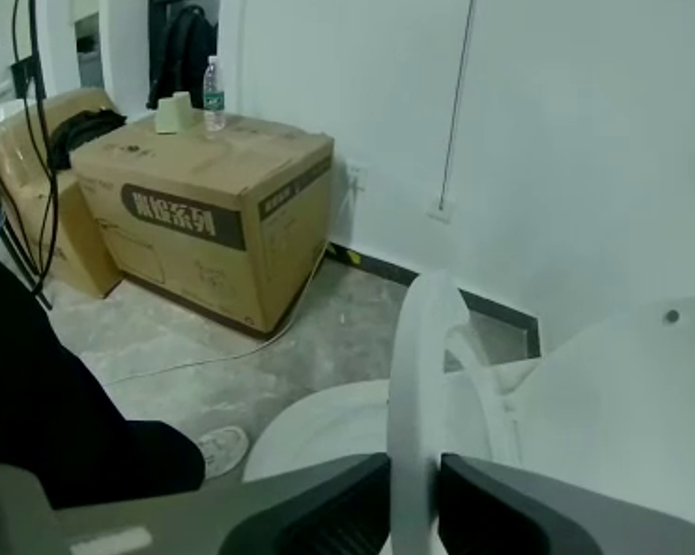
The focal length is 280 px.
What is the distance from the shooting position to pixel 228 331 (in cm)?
95.2

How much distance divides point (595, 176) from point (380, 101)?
70.7cm

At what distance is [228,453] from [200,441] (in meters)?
0.080

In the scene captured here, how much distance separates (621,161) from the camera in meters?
0.589

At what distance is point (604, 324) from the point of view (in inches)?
10.73

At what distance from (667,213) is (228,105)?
1.459 metres

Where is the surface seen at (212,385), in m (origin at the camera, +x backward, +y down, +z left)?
(-0.814, 0.309, 0.421)

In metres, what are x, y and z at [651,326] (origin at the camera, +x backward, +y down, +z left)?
(-0.209, 0.043, -0.352)

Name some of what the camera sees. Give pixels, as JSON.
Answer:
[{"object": "raised white rounded lid", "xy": [682, 412]}, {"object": "white ceramic bowl", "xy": [299, 425]}, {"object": "white plastic oval toilet seat", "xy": [421, 357]}]

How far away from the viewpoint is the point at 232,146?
2.521ft

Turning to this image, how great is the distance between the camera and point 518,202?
2.718 ft

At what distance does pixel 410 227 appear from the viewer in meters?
1.061

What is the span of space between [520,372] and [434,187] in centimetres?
71.1

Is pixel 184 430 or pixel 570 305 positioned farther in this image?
pixel 570 305

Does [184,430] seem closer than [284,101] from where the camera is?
Yes

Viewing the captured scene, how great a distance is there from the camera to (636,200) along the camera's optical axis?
612 millimetres

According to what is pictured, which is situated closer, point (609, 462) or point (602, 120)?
point (609, 462)

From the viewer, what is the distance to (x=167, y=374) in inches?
32.36
